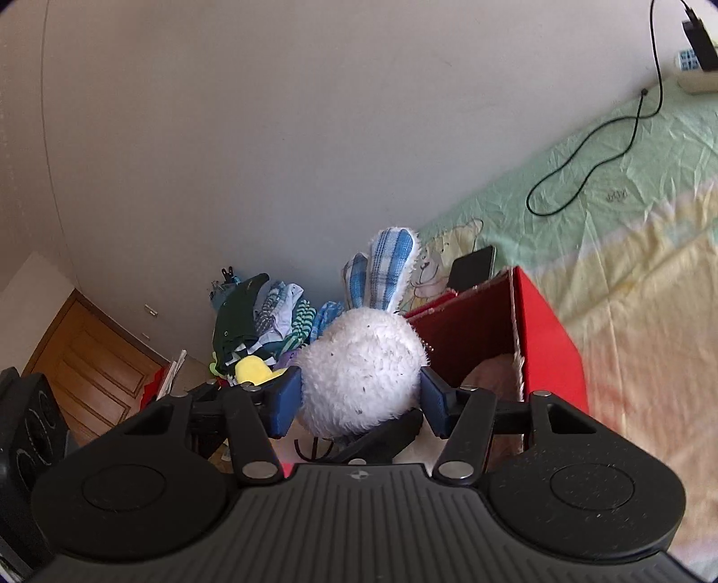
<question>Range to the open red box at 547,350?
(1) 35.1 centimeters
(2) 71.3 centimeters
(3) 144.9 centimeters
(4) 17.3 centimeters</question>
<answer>(4)</answer>
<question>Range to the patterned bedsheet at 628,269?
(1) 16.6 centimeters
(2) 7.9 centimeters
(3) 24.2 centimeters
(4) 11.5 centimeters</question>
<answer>(3)</answer>
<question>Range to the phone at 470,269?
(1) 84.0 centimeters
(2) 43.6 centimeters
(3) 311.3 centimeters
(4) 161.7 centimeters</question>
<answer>(2)</answer>
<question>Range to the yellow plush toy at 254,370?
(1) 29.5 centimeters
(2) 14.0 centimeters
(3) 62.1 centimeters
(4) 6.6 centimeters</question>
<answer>(1)</answer>
